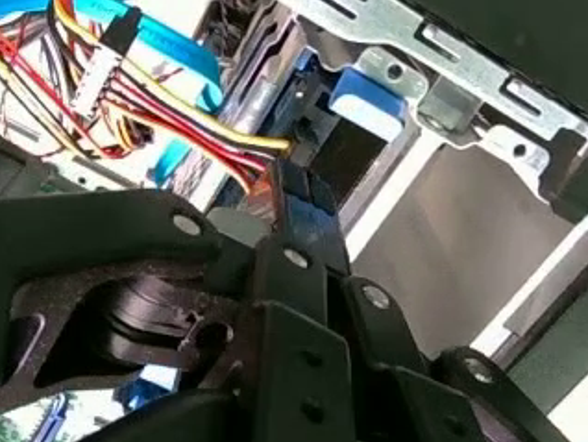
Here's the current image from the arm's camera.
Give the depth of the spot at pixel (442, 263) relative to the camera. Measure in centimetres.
~27.4 centimetres.
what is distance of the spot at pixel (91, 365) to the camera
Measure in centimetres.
~10.5 centimetres.
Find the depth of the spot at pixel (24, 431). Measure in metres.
~0.387 metres.
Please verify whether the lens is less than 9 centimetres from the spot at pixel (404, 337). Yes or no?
No.
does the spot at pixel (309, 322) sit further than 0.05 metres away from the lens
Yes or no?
Yes.
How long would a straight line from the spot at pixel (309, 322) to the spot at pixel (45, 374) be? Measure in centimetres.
~3.8 centimetres.
